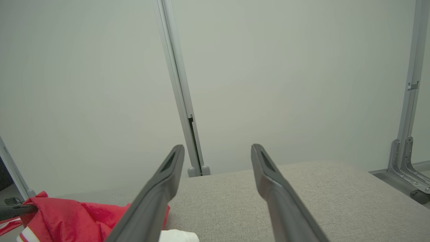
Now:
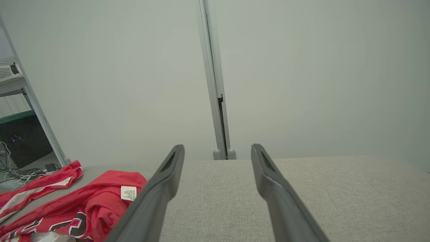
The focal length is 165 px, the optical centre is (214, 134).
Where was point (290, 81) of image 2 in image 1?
[251, 100]
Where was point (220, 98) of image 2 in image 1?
[190, 118]
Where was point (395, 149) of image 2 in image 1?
[346, 152]
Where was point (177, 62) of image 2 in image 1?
[146, 86]
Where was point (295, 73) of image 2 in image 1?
[255, 93]
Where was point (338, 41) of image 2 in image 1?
[287, 65]
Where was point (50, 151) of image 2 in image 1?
[10, 184]
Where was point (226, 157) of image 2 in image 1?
[201, 173]
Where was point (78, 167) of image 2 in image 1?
[44, 198]
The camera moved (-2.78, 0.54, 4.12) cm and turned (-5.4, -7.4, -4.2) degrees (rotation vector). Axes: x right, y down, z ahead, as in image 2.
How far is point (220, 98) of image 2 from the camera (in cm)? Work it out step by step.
In image 1: (190, 118)
Lens distortion: small
Without the rotation = (190, 118) rotated by (5.4, 7.4, 4.2) degrees = (213, 101)
Shift in x = 213 - 220 = -7 px, too small to triangulate
Estimated depth ≈ 70.2 cm
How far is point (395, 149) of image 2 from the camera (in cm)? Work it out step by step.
In image 1: (346, 152)
Lens distortion: too large to triangulate
Estimated depth ≈ 63.5 cm
